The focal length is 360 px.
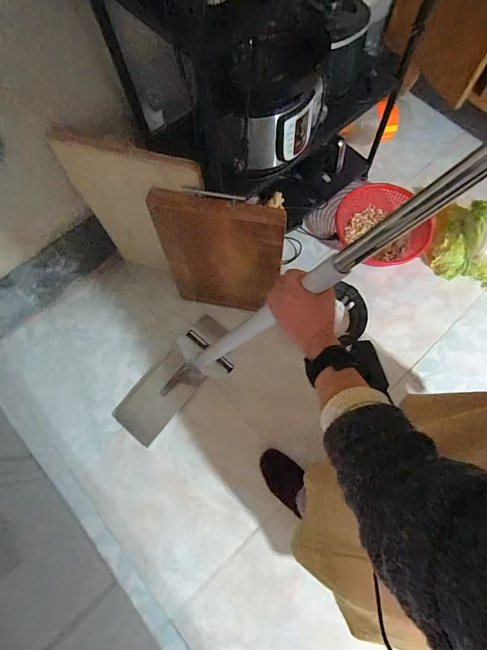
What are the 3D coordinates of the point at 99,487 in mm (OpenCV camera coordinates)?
(-420, 474, 1100)

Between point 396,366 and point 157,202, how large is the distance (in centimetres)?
87.7

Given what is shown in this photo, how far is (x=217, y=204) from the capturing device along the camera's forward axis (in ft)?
2.680

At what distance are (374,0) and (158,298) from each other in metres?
1.373

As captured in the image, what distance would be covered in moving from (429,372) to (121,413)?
3.319 feet

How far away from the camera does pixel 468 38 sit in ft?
3.436

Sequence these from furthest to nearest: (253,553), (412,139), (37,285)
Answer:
(412,139) > (37,285) > (253,553)

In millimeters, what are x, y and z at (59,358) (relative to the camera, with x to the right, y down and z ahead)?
(-609, 104, 1232)

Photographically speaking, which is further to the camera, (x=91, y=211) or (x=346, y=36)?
(x=91, y=211)

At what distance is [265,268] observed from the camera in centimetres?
101.6

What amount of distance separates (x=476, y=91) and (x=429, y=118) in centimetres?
17.2

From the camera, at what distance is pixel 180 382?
1191 millimetres

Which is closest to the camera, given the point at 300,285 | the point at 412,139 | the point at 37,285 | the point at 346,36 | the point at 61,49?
the point at 300,285

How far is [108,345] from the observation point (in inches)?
48.28

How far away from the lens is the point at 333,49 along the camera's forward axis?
83.8 centimetres

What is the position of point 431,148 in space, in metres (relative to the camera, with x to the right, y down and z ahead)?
(0.763, -0.718, 1.376)

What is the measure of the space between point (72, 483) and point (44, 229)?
2.413ft

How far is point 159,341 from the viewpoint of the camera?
122.9 cm

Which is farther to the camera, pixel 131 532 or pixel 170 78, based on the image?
pixel 131 532

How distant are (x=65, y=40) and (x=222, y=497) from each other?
3.924 feet

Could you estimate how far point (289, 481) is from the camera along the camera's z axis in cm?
106.0

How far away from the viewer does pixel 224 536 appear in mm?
1046

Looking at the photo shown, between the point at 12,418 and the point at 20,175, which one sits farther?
the point at 12,418
